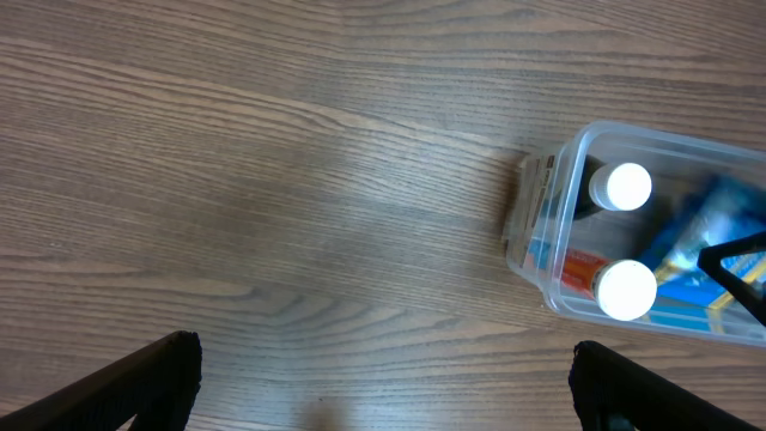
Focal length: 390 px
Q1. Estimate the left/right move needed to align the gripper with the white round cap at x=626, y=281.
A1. 13.5 centimetres to the right

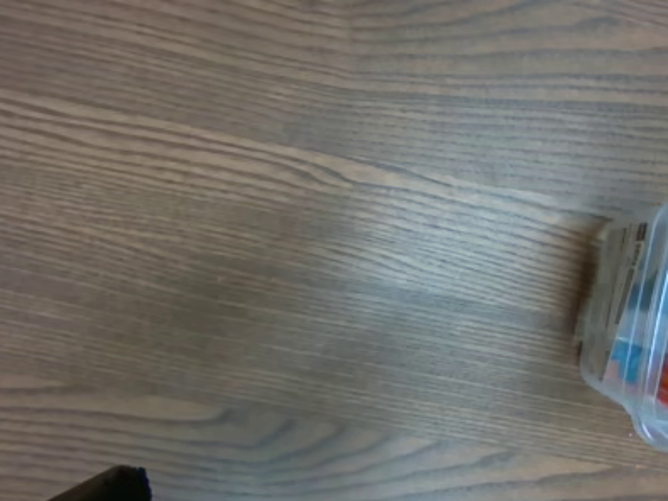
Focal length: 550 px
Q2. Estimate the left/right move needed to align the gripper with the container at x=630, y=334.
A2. 11.2 centimetres to the right

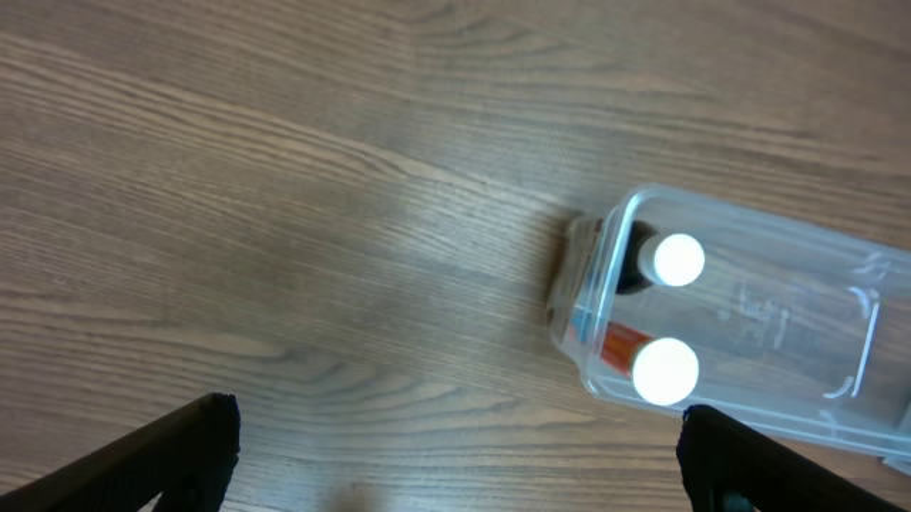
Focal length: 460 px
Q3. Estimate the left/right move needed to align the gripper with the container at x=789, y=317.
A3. 29.0 centimetres to the right

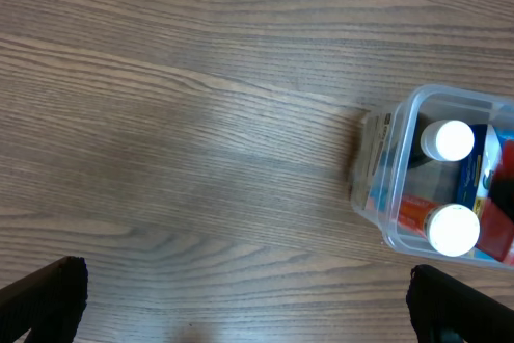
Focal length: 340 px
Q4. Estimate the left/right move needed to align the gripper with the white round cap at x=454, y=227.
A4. 13.5 centimetres to the right

